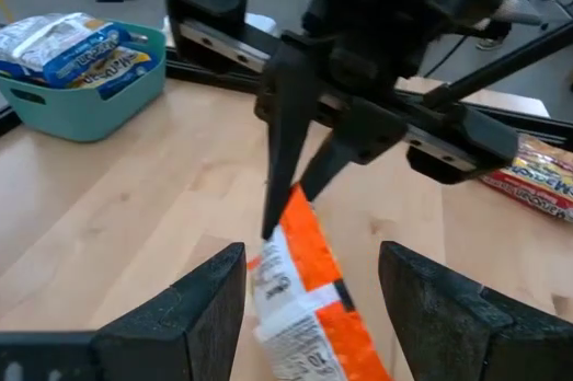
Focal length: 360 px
does the packet seen at (312, 335) fall within 10 centimetres of gripper tips
yes
